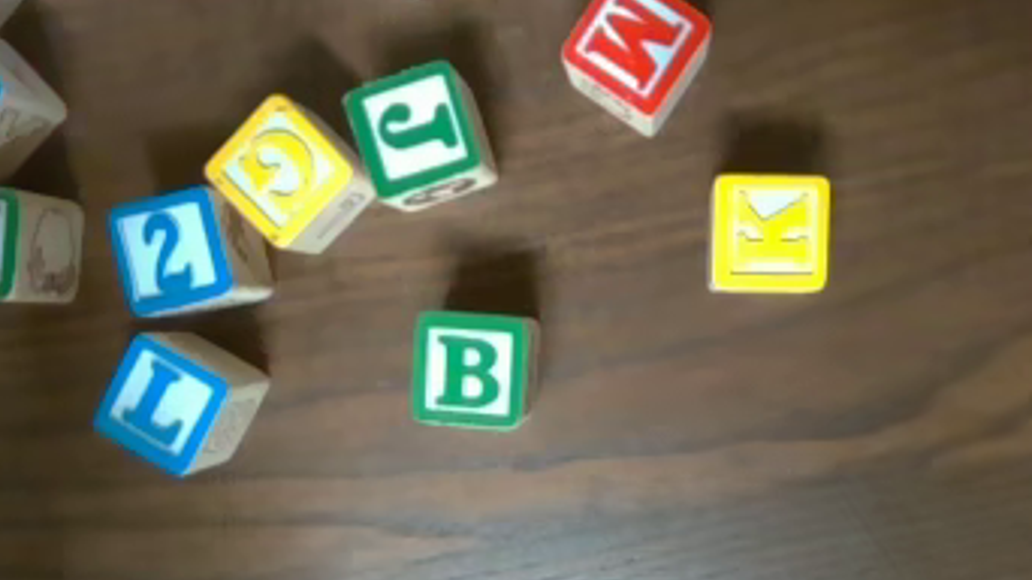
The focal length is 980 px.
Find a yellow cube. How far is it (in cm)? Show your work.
Location: (774, 209)
Edges: (713, 234), (828, 234)
Size in the image = 828 - 713 = 115 px
Real size ~ 3.0 cm
Distance from the camera = focal length * real size / size in the image = 980 * 3.0 / 115 = 25.6 cm
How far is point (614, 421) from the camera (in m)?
0.298
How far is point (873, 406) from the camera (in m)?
0.296
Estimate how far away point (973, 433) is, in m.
0.297
